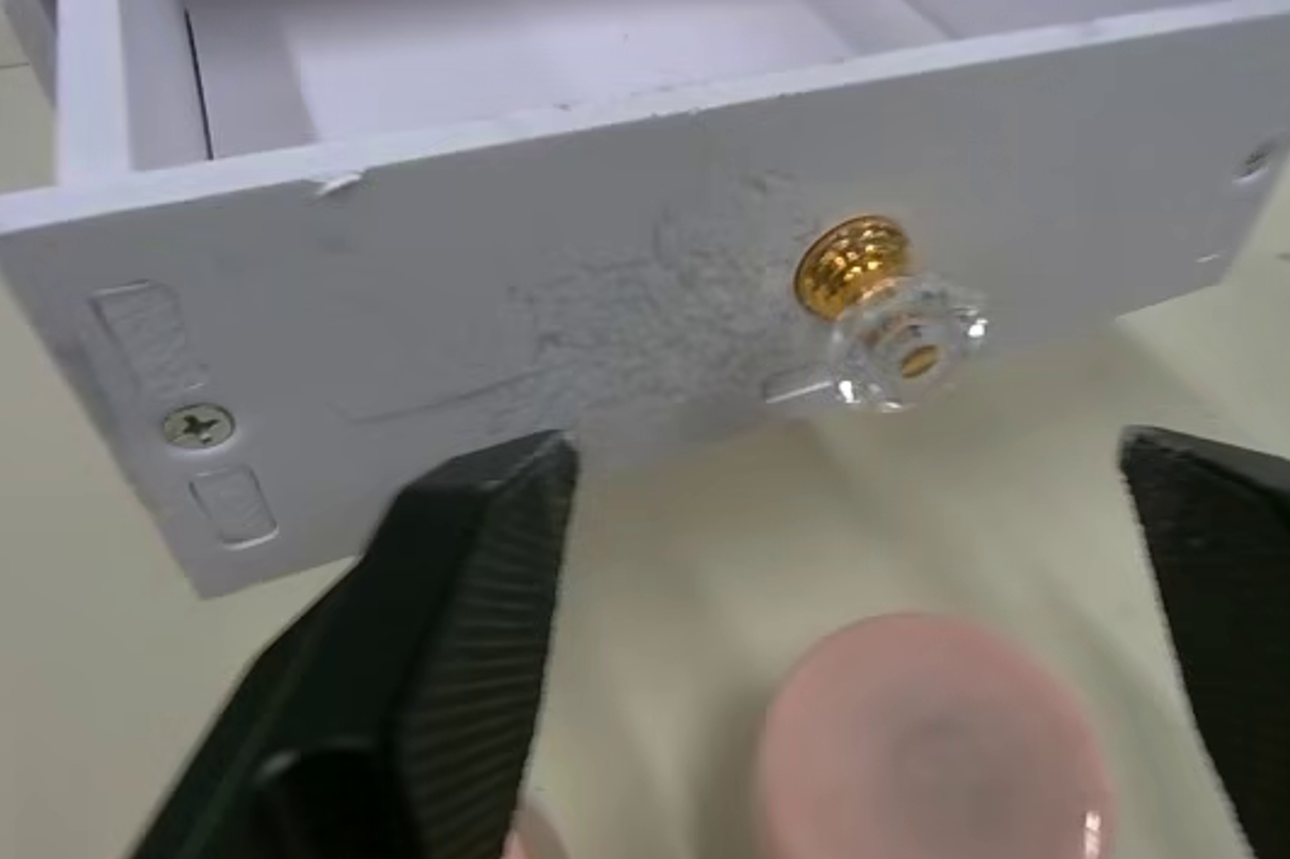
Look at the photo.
(1) Next: overall length of the gold knob at pixel x=859, y=256.
Solution: 0.6 inches
(2) Estimate how far from the lens the gold knob at pixel x=859, y=256 is.
1: 1.3 inches
2: 4.6 inches
3: 2.4 inches
Solution: 2: 4.6 inches
(3) Can you tell how far the round pink makeup sponge at pixel x=929, y=777 is from the camera?
1: 5.7 inches
2: 10.7 inches
3: 3.0 inches
4: 1.6 inches
Solution: 1: 5.7 inches
